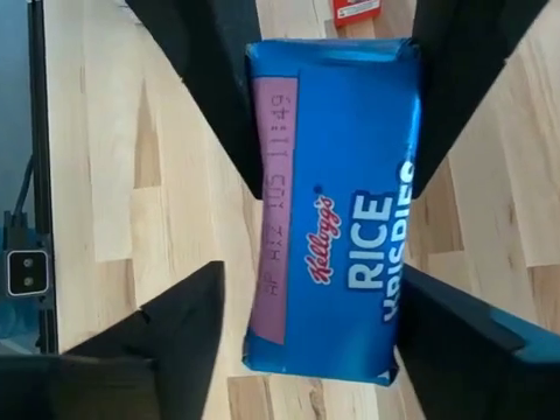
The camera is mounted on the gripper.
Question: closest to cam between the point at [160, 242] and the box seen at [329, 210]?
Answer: The box seen at [329, 210] is closer to the camera.

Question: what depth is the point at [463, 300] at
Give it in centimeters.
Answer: 7.8 centimeters, roughly.

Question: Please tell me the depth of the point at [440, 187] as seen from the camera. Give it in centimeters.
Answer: Maybe 32.8 centimeters.

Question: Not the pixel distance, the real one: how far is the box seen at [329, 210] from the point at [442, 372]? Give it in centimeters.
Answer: Around 3.9 centimeters.

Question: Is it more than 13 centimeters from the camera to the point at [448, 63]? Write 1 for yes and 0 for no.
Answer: 0

